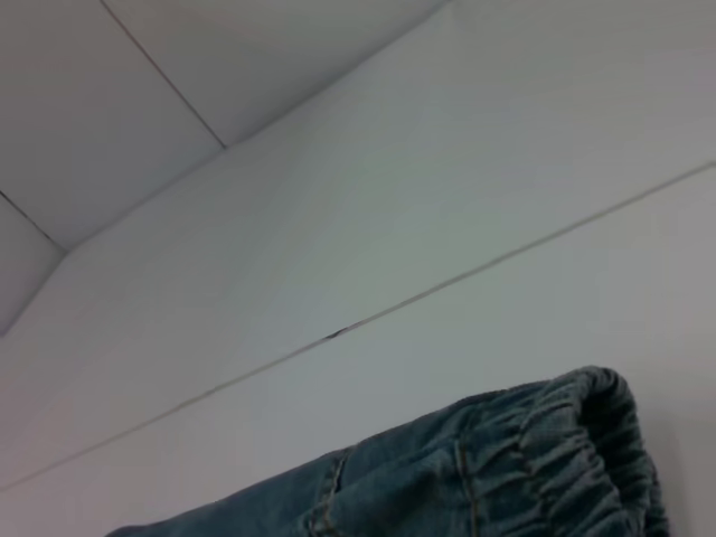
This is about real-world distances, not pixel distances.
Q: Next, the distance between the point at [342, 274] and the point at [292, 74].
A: About 46.1 centimeters.
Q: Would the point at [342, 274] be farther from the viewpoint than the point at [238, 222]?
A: Nope
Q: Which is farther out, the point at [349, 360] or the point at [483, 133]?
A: Looks like the point at [483, 133].
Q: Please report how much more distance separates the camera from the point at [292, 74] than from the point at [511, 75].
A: Roughly 30.0 centimeters.
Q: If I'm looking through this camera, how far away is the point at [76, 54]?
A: Maybe 88.9 centimeters.
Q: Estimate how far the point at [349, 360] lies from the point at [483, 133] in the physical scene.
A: 22.0 centimeters or so.
